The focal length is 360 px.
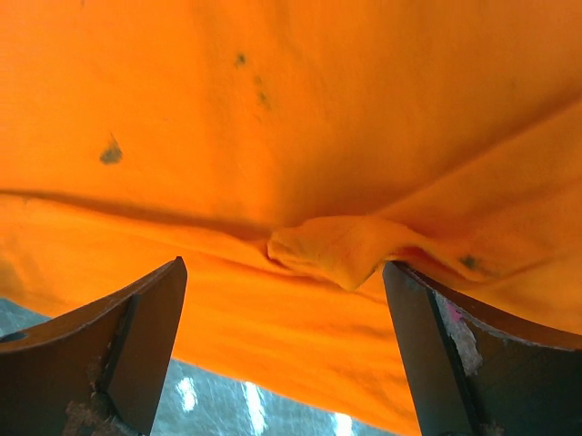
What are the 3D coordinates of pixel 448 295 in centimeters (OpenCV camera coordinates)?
(4.5, 2.2, 10.1)

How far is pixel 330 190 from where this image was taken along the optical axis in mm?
161

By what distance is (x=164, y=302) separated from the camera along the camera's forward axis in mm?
124

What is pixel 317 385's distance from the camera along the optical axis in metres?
0.20

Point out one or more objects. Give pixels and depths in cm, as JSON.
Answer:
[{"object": "orange t-shirt", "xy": [274, 109], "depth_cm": 16.0}]

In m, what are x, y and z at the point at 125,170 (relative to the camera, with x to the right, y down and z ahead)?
(-0.098, -0.029, 0.212)

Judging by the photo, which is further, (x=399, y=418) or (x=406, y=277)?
(x=399, y=418)

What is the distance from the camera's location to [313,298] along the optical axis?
18.4cm

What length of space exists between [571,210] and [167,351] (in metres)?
0.15

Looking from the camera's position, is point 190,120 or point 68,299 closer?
point 190,120

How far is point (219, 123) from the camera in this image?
0.17m

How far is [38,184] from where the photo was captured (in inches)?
9.97

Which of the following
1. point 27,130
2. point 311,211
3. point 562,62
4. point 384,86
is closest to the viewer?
point 562,62

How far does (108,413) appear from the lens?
3.40 inches

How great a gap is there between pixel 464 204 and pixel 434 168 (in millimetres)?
18

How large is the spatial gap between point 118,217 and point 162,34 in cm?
11.6

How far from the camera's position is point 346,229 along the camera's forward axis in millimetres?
152

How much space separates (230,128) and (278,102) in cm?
2.9
